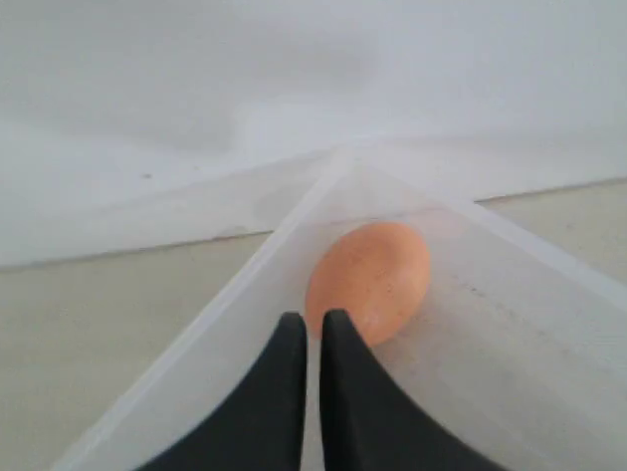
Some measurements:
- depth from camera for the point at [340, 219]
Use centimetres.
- The range from the camera to the point at [340, 219] is 24.9 centimetres.
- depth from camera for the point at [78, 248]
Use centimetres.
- The range from the camera to the point at [78, 248] is 27.0 centimetres.
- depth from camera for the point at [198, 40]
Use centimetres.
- The range from the camera to the point at [198, 40] is 15.0 centimetres.
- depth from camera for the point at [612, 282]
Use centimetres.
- The range from the camera to the point at [612, 282] is 20.3 centimetres.
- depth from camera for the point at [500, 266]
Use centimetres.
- The range from the camera to the point at [500, 266] is 21.7 centimetres.
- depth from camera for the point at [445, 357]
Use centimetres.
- The range from the camera to the point at [445, 357] is 20.8 centimetres.
